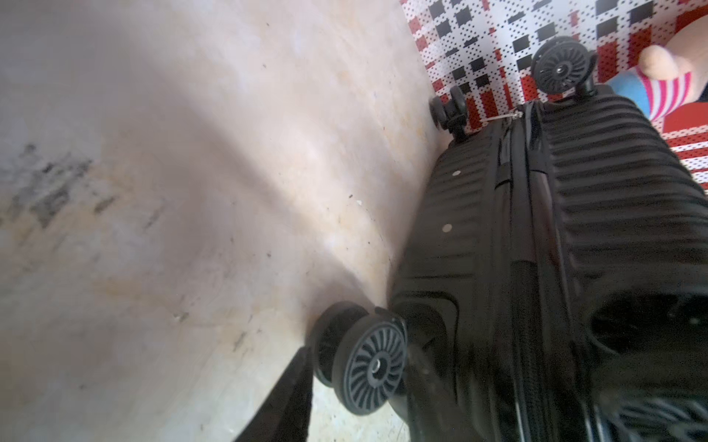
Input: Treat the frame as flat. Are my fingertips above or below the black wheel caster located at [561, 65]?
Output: Below.
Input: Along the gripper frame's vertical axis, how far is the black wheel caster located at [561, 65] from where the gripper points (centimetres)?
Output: Up: 10.7 cm.
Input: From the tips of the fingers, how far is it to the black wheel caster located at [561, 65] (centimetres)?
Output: 37.8 cm.
